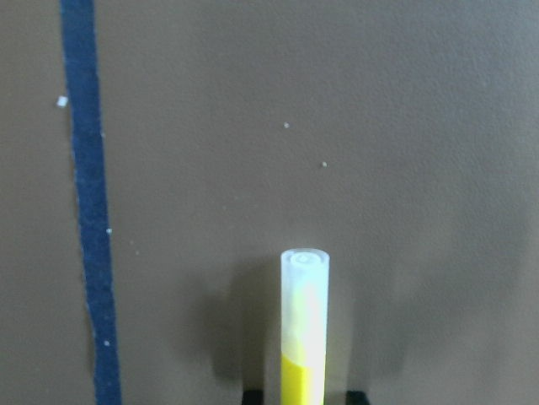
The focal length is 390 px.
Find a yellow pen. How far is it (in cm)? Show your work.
Location: (304, 266)
Edge pixels: (281, 326), (326, 326)
Span in pixels = 326 - 281 = 45 px
Actual span ≈ 1.6 cm
Distance = focal length · actual span / span in pixels = 390 · 1.6 / 45 = 13.9 cm
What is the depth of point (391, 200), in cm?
13.2
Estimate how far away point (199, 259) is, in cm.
13.7
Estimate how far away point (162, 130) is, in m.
0.124
